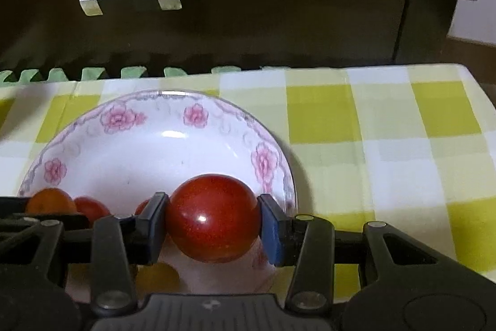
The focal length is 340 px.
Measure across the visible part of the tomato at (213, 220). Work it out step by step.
True size ≈ 3.5 cm
Edges: (213, 174), (213, 262)
Apparent size = 262 − 174 = 88 px
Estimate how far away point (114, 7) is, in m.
0.25
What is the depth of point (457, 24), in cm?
56.7
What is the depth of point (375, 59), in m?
0.26
